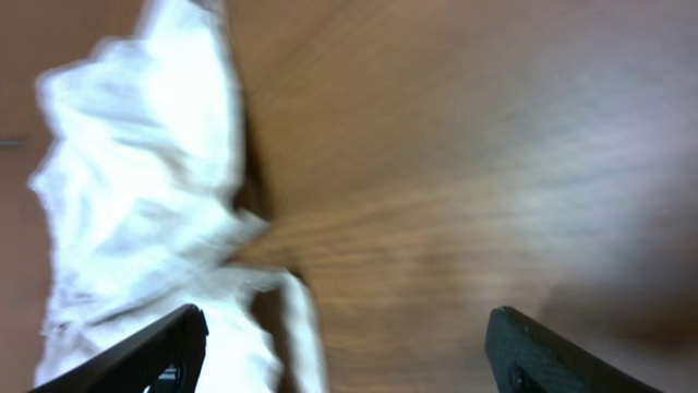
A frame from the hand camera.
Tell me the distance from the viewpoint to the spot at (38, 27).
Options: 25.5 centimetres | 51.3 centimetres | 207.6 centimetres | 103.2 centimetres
51.3 centimetres

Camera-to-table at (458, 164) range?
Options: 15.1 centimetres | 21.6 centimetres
15.1 centimetres

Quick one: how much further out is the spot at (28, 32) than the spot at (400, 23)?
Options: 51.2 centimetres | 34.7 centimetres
34.7 centimetres

